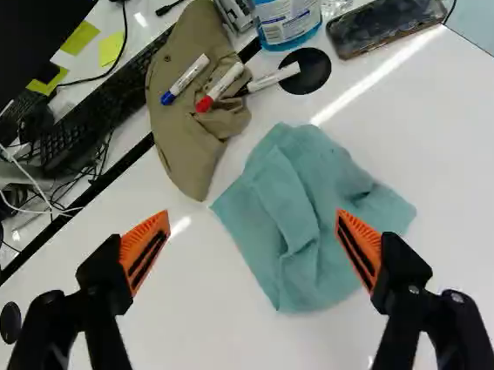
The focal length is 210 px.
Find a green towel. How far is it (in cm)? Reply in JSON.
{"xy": [298, 223], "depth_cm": 26.3}
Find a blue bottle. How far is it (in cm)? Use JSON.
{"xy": [287, 9], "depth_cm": 30.1}
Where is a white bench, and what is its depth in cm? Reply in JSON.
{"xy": [199, 327], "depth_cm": 31.9}
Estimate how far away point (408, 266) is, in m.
0.109
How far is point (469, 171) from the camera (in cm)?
25.6
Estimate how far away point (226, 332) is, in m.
0.306
